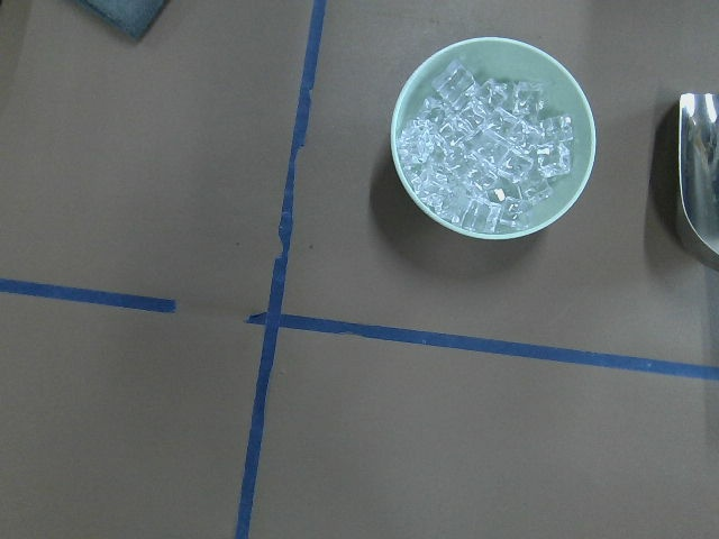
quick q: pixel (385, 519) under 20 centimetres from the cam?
nope

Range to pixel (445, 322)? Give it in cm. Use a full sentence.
Pixel (445, 322) lies at roughly 38.7 centimetres from the camera.

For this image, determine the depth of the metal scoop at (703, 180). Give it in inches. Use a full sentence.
Seen from the camera, the metal scoop at (703, 180) lies at a depth of 14.8 inches.

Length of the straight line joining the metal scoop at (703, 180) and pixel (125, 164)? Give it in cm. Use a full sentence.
The vector from the metal scoop at (703, 180) to pixel (125, 164) has a length of 42.6 centimetres.

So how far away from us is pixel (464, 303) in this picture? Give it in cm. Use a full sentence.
The depth of pixel (464, 303) is 38.9 centimetres.

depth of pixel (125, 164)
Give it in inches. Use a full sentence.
Pixel (125, 164) has a depth from the camera of 15.3 inches.

